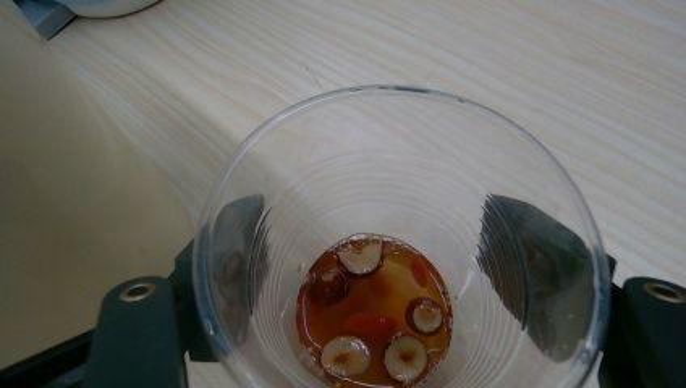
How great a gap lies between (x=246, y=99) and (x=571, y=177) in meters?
0.182

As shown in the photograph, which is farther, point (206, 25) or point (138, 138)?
point (206, 25)

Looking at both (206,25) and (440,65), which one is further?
(206,25)

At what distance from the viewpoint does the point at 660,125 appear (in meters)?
0.195

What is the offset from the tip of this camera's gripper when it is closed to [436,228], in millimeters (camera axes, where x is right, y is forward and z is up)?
(31, 37, -8)

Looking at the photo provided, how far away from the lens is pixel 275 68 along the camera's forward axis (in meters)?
0.220

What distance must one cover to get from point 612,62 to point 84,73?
33.2 centimetres

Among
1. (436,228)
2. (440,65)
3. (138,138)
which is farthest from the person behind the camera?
(440,65)

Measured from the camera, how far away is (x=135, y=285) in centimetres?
6.6

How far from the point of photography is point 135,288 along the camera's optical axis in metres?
0.066

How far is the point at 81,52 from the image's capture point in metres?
0.229

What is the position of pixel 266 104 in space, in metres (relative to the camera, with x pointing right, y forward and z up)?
(-0.045, 0.205, 0.052)

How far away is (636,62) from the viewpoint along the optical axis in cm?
21.9

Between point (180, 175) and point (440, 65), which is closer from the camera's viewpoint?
point (180, 175)

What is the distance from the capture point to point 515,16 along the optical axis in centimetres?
24.2

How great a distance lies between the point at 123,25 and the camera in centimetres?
24.3

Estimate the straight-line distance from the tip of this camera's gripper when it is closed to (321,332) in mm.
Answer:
38

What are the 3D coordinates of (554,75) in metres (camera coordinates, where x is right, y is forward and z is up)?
(0.130, 0.215, 0.073)

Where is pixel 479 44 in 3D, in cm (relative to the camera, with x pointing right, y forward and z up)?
(9.0, 22.9, 9.8)

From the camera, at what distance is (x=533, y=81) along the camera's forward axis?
0.695 feet

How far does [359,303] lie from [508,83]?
0.574 feet

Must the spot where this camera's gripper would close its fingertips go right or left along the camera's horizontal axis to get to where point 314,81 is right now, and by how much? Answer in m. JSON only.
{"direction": "left", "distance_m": 0.026}

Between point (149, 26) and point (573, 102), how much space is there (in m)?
0.278

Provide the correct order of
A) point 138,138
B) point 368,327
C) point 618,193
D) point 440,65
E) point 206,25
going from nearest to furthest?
point 368,327
point 618,193
point 138,138
point 440,65
point 206,25

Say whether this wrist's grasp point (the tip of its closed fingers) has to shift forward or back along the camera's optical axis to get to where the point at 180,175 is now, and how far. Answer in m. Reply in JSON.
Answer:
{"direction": "forward", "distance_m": 0.070}

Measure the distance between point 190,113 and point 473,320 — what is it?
0.180 m

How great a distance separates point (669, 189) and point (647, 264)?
0.153ft
